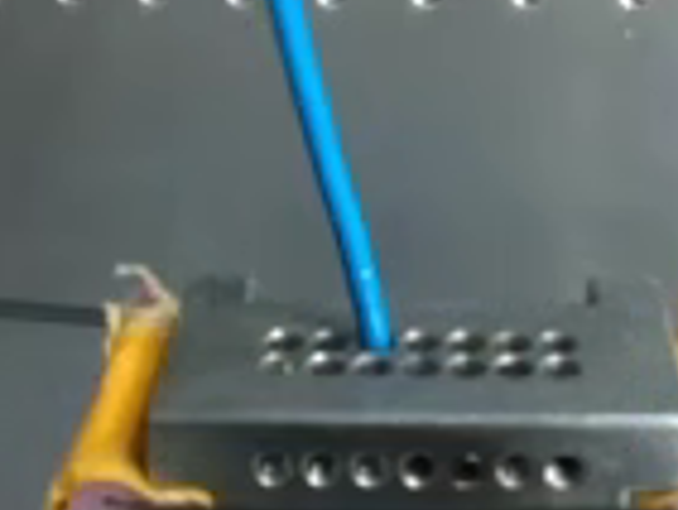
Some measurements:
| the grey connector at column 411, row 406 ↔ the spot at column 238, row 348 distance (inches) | 0.7 |
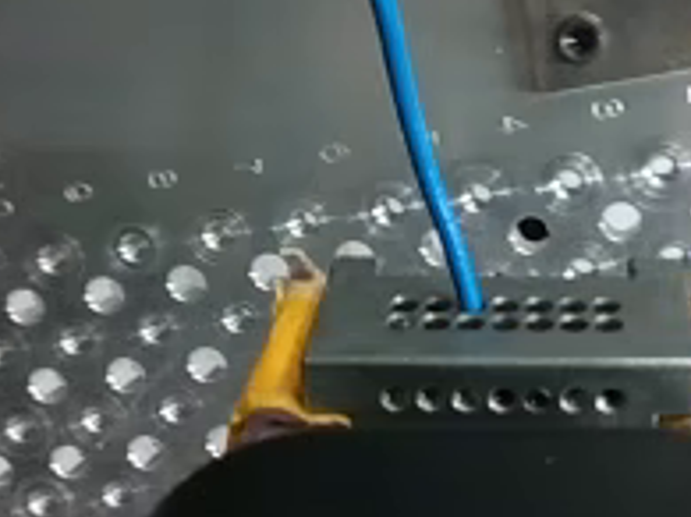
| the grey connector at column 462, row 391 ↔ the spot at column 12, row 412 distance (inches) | 7.4 |
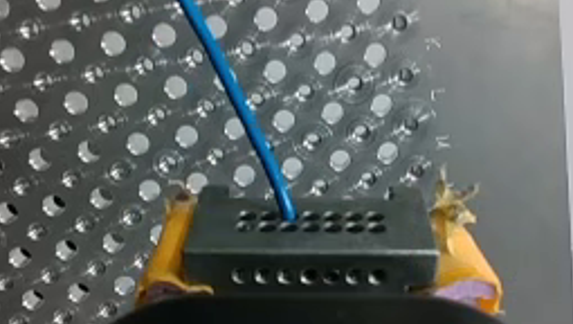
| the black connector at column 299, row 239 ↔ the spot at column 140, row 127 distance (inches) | 6.7 |
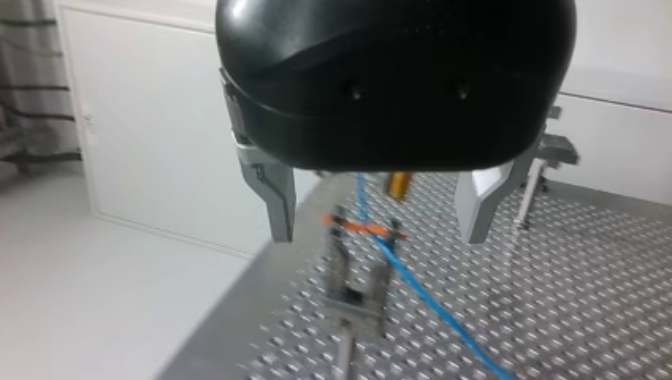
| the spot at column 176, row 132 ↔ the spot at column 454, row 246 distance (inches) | 44.8 |
